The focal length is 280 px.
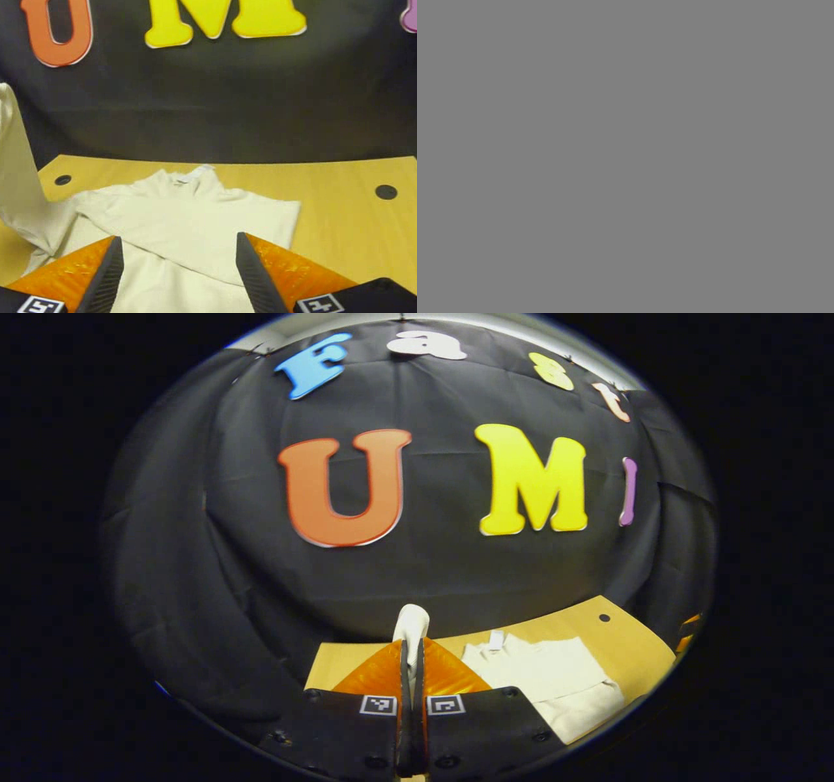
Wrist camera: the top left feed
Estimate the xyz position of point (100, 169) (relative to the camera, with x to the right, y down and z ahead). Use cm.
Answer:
(-32.9, 5.1, 78.1)

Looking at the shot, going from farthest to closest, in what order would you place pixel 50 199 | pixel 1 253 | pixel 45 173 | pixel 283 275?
pixel 45 173 → pixel 50 199 → pixel 1 253 → pixel 283 275

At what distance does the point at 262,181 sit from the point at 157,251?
32.3 cm

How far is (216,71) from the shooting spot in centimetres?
58.2

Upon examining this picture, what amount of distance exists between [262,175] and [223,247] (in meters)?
0.276

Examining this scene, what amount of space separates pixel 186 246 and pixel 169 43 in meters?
0.488

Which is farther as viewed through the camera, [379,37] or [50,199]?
[50,199]

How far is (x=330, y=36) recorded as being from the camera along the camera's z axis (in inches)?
18.53

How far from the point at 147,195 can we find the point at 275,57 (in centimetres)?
46.1

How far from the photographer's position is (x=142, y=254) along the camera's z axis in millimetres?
436

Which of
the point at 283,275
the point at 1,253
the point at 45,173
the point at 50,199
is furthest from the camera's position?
the point at 45,173

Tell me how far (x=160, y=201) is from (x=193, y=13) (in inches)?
18.96

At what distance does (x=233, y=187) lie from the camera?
638mm

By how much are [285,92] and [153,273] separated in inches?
19.48

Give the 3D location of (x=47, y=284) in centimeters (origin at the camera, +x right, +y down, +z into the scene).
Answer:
(-6.6, 6.7, 8.9)

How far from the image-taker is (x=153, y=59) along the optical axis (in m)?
0.595

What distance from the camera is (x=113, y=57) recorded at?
0.614 metres

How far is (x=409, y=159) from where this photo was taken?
1.975ft

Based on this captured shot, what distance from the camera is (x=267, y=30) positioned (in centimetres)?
49.6

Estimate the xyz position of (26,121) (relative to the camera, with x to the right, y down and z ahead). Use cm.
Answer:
(-68.1, -12.9, 83.8)

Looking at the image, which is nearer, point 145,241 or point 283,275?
point 283,275

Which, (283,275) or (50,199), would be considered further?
(50,199)

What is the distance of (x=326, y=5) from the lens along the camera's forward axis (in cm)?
43.1
